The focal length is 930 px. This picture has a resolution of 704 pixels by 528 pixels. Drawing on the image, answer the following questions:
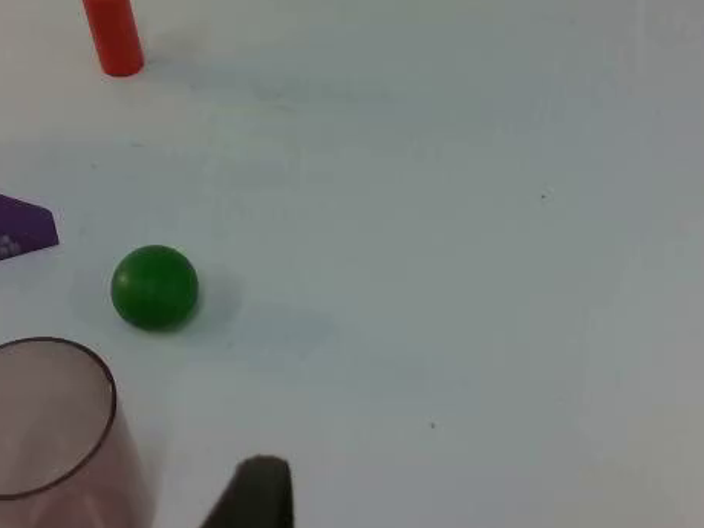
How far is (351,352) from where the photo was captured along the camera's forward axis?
47.9cm

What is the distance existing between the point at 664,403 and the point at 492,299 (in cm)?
10.1

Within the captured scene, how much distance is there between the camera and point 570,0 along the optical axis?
0.692 meters

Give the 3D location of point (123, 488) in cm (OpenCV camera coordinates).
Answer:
(-9.2, 9.0, 37.3)

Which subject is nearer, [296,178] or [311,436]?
[311,436]

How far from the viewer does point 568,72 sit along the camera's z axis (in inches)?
25.01

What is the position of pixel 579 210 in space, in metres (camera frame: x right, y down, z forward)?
(0.132, -0.031, 0.548)

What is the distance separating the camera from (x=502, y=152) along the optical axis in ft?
1.908

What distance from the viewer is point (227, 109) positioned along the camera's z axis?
2.002ft

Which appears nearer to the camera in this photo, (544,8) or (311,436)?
(311,436)

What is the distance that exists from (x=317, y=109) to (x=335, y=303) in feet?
0.540

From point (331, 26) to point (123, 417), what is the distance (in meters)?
0.395

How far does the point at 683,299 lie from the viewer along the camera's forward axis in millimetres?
503

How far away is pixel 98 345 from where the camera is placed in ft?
1.585

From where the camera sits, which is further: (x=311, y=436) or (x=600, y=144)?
(x=600, y=144)

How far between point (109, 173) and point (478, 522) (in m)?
0.307

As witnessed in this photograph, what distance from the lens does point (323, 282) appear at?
1.677 ft
